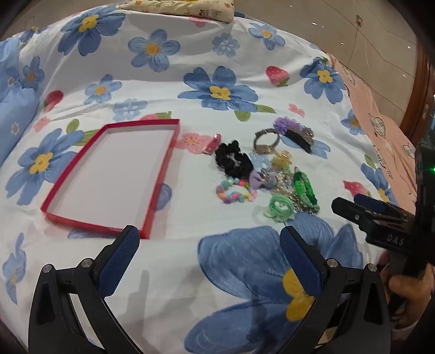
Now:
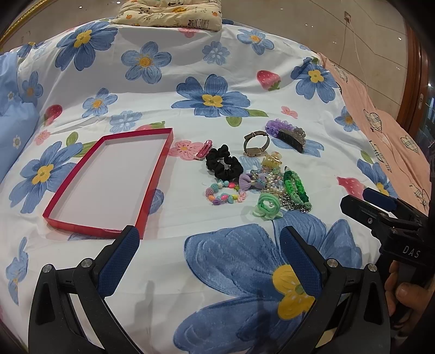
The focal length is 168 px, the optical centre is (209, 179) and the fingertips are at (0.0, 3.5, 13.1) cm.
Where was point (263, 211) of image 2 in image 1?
[274, 213]
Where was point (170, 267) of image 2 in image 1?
[182, 270]
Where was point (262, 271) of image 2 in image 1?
[273, 274]
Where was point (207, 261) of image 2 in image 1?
[220, 264]
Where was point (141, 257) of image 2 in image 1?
[151, 259]
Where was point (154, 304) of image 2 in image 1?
[165, 308]
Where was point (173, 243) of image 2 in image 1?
[183, 244]
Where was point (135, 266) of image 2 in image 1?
[143, 267]
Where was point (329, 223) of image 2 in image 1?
[336, 227]
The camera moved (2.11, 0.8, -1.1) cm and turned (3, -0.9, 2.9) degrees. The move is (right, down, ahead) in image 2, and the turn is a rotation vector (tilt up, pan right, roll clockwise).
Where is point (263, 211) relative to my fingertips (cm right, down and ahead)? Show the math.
Match in image 1: (274, 213)
Lens distortion: too large to triangulate
Depth ≈ 22.9 cm
Right of the camera ≈ 7.7 cm
Down from the camera ≈ 4.7 cm
Offset = (right, down, depth) - fingertips = (7.7, 4.7, 22.9) - (0.0, 3.5, 13.1) = (7.7, 1.2, 9.8) cm
Between the fingers? no
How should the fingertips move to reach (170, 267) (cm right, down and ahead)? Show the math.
Match in image 1: (182, 270)
Lens distortion: too large to triangulate
Depth ≈ 15.6 cm
Right of the camera ≈ -4.2 cm
Down from the camera ≈ 9.3 cm
Offset = (right, down, depth) - fingertips = (-4.2, 9.3, 15.6) - (0.0, 3.5, 13.1) = (-4.2, 5.8, 2.5) cm
Between the fingers? no
